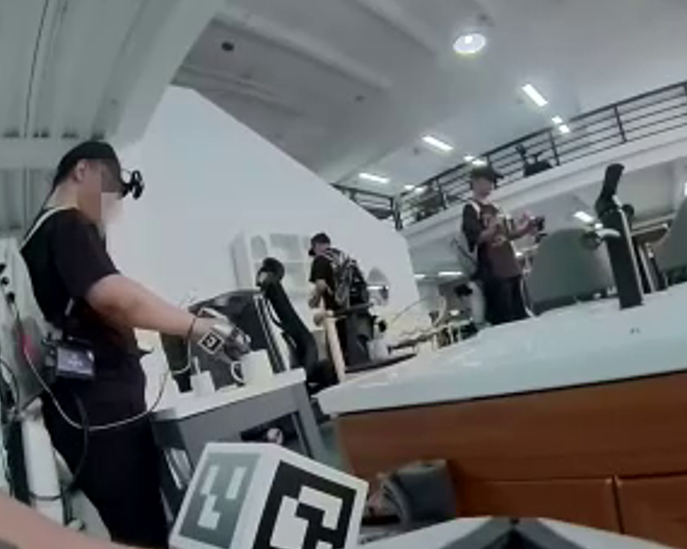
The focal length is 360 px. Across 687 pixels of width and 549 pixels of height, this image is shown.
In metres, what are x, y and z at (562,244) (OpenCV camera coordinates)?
(0.827, -0.146, 1.254)

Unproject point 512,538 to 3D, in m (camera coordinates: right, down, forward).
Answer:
(0.041, 0.074, 0.078)

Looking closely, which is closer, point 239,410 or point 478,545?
point 478,545

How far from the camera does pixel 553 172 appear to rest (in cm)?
544.3

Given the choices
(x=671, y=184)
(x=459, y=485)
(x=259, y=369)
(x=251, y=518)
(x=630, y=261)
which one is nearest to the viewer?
(x=251, y=518)

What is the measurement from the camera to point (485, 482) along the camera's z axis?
260 millimetres

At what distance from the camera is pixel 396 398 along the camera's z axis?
1.079 ft

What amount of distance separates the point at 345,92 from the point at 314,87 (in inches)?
18.89

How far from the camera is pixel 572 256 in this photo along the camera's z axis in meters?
1.233

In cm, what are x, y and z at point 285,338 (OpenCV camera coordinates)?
(-35.3, 37.1, 230.7)

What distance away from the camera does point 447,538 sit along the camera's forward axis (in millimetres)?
83

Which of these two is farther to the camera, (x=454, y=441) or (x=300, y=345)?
(x=300, y=345)

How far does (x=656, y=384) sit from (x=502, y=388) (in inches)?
4.58

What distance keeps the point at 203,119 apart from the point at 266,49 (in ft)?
5.502

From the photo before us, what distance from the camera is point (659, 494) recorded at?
15.2 cm

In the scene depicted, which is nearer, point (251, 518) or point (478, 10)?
point (251, 518)

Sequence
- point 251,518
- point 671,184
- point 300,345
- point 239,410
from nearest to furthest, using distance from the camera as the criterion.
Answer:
1. point 251,518
2. point 239,410
3. point 300,345
4. point 671,184

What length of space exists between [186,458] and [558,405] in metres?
0.979

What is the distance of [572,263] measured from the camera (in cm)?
123.7

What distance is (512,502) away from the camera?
24.1cm

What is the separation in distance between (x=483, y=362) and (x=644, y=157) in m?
6.343

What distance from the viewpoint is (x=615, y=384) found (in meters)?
0.183

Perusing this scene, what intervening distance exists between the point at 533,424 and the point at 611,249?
0.374m
